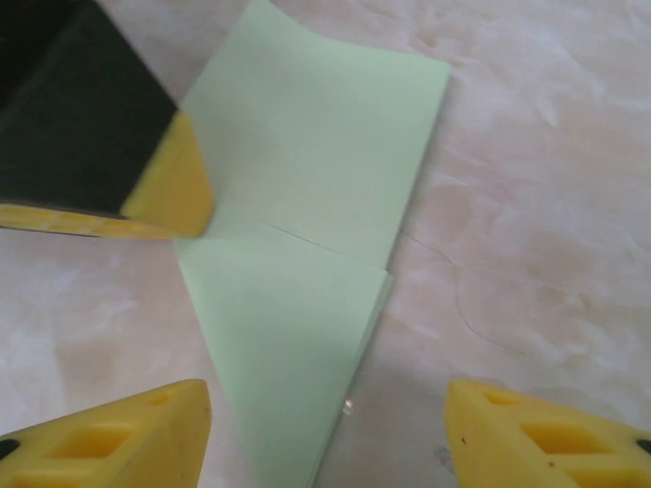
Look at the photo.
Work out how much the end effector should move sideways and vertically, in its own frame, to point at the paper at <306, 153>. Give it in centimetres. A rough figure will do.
Move 1 cm left and 3 cm up.

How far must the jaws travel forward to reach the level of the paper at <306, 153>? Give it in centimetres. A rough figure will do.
11 cm in the pointing direction.

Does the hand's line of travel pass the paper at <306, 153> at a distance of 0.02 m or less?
no

